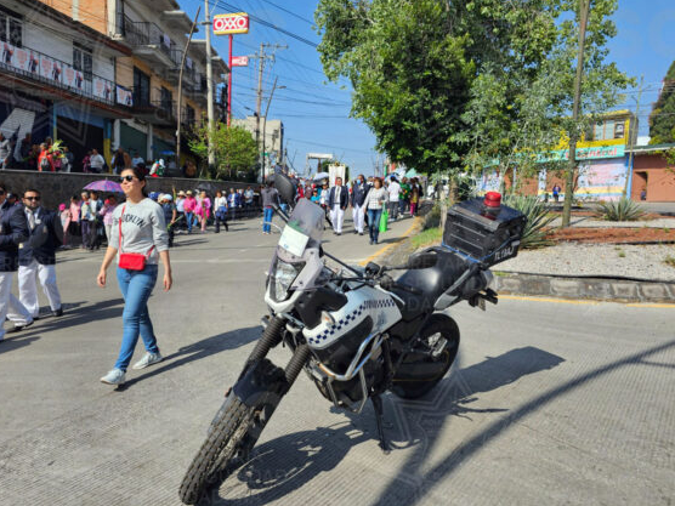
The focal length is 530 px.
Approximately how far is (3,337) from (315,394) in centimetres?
390

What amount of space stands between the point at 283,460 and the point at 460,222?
2.30 meters

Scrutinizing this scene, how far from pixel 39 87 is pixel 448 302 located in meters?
24.0

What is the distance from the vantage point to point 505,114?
14704 mm

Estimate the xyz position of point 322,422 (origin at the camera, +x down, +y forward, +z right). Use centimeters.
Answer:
(117, 368, -11)

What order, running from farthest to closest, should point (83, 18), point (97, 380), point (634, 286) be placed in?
point (83, 18) > point (634, 286) > point (97, 380)

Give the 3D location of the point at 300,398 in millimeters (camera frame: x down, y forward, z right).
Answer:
(1122, 4099, -286)

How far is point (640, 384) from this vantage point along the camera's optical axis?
4.51 metres

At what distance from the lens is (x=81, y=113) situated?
86.6ft

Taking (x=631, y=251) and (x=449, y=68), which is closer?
(x=631, y=251)

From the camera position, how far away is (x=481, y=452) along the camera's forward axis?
3.31m

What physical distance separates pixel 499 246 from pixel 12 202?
5615mm

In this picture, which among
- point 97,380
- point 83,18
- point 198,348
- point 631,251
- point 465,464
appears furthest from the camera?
point 83,18

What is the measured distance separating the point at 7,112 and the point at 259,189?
671 inches

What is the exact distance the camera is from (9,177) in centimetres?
1510

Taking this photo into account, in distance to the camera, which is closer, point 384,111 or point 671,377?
point 671,377

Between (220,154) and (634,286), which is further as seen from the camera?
(220,154)

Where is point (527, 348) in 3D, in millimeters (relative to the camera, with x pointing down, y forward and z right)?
(988, 5514, 1955)

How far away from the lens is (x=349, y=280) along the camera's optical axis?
304cm

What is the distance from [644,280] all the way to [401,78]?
385 inches

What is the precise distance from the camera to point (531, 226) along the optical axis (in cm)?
986

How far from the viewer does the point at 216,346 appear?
552 centimetres

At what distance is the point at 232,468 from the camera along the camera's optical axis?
8.82 feet
